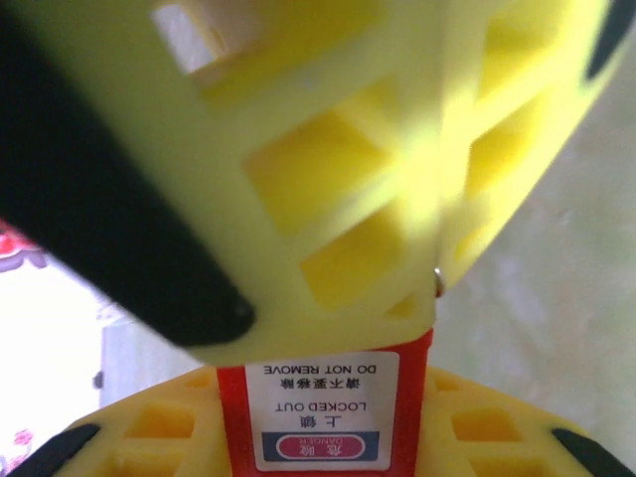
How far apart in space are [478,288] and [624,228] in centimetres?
4.3

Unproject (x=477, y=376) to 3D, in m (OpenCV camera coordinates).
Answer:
(0.052, 0.045, 0.127)

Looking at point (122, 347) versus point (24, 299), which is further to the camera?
point (24, 299)

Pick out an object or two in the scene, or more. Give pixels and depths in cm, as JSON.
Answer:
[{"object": "white paper-like label", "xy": [323, 407], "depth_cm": 7.1}]

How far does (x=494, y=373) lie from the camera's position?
123 millimetres

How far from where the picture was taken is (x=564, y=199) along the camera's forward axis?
10.9 cm

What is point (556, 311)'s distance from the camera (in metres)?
0.110

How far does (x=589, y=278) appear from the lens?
0.342 ft

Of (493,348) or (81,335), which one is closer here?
(493,348)

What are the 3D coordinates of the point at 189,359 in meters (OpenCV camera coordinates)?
(-0.100, 0.094, 0.301)

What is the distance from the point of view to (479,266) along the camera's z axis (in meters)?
0.128

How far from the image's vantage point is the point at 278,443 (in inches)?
2.90

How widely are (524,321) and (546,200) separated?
0.037m

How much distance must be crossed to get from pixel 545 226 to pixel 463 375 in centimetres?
5.5

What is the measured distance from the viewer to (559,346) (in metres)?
0.109

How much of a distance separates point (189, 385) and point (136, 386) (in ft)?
1.253

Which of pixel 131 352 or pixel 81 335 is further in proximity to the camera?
pixel 81 335

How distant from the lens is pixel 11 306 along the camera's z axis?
468mm
